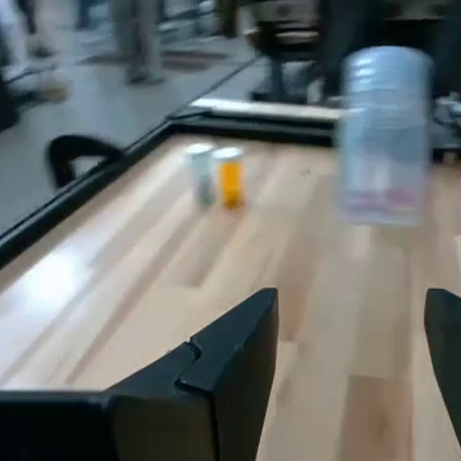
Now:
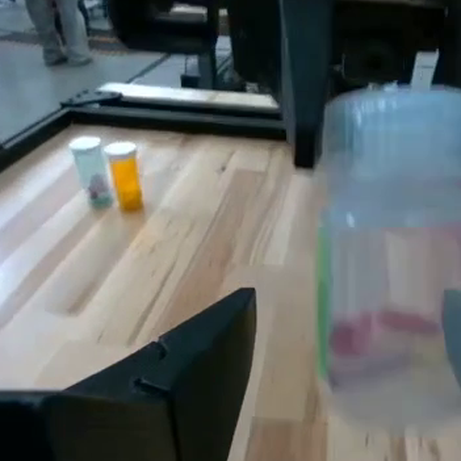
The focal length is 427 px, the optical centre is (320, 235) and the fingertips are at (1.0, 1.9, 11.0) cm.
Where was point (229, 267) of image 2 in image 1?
[319, 255]
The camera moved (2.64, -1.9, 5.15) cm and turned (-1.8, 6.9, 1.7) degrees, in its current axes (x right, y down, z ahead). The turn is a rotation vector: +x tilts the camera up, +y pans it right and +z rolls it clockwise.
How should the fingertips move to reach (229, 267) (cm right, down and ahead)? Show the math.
In image 1: (319, 255)
Lens distortion: small
Corrected for the turn = (319, 255) rotated by (1.8, -6.9, -1.7) degrees = (268, 242)
Parallax in x = 268 - 229 = 39 px
Pixels from centre = 268 - 320 = -52 px
Depth = (focal length * move right - pixels from centre * move ahead) / parallax = (427 * 2.64 - (-52) * 5.15) / 39 = (1127.28 - (-267.8)) / 39 = 1395.08 / 39 = 35.8 cm
Right of the camera = (x - centre x) * depth / focal length = (229 - 320) * 35.8 / 427 = -7.6 cm
Down from the camera = (y - centre y) * depth / focal length = (267 - 235) * 35.8 / 427 = 2.7 cm
Offset = (right, down, depth) - fingertips = (-7.6, 2.7, 35.8) - (1.0, 1.9, 11.0) = (-8.6, 0.8, 24.8) cm
Is that point where the fingertips would close? no
